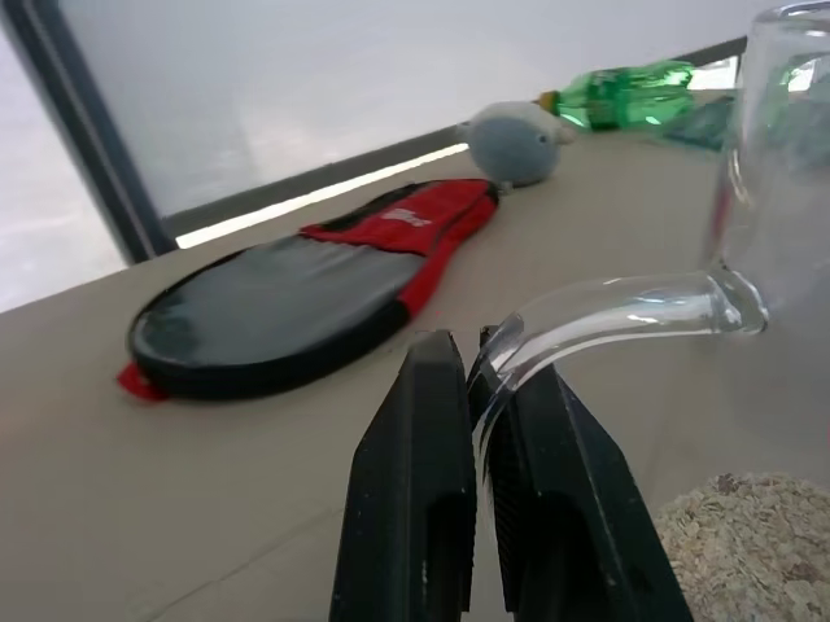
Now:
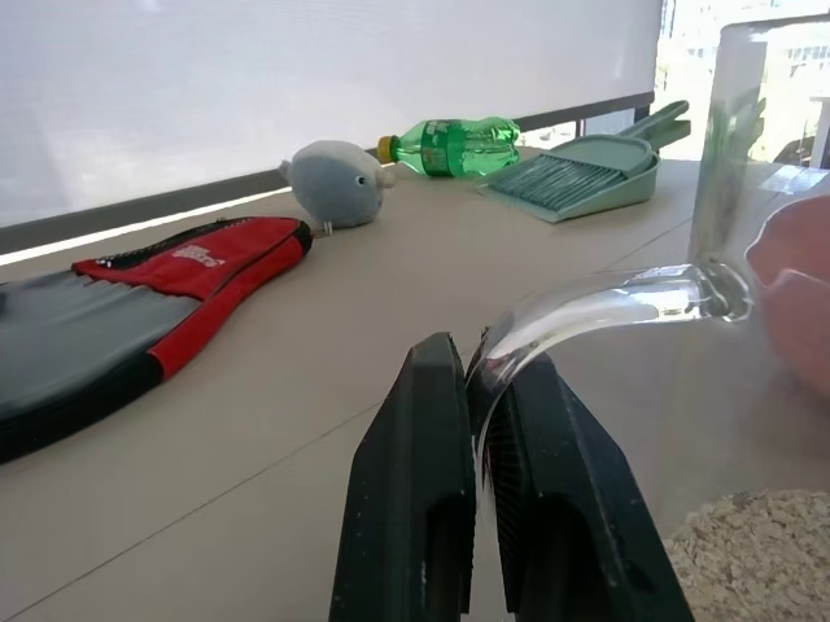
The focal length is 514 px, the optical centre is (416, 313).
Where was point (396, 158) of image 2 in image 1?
[558, 113]
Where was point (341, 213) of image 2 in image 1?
[521, 172]
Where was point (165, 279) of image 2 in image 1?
[385, 238]
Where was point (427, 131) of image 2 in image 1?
[593, 83]
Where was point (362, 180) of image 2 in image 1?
[543, 139]
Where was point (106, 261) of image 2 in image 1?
[323, 225]
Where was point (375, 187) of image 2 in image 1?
[554, 144]
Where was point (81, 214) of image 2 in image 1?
[270, 188]
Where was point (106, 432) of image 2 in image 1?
[374, 364]
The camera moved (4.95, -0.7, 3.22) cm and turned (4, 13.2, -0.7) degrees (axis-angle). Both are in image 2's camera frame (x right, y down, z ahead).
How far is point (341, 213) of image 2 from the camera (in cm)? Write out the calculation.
In image 1: (521, 172)
Lens distortion: small
With the camera's turn undone = (521, 172) rotated by (-4, -13.2, 0.7) degrees = (402, 213)
Shift in x = 402 - 341 = 61 px
Pixels from centre = 402 - 416 = -14 px
Depth = (focal length × move right - pixels from centre × move ahead) / shift = (514 × 4.95 - (-14) × 3.22) / 61 = (2544.3 - (-45.08)) / 61 = 2589.38 / 61 = 42.4 cm
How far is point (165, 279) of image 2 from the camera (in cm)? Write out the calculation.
In image 1: (385, 238)
Lens distortion: small
With the camera's turn undone = (385, 238) rotated by (-4, -13.2, 0.7) degrees = (264, 271)
Shift in x = 264 - 165 = 99 px
Pixels from centre = 264 - 416 = -152 px
Depth = (focal length × move right - pixels from centre × move ahead) / shift = (514 × 4.95 - (-152) × 3.22) / 99 = (2544.3 - (-489.44)) / 99 = 3033.74 / 99 = 30.6 cm
